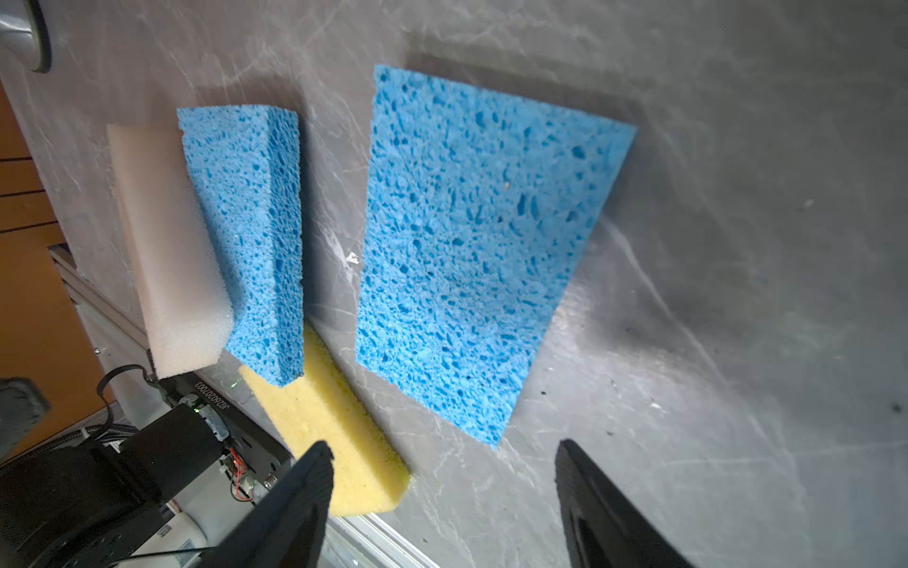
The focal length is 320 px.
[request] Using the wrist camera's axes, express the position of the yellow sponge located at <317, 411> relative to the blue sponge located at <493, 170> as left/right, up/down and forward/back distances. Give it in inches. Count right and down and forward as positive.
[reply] -3.4, +4.0, +3.5
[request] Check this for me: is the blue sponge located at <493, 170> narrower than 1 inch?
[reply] no
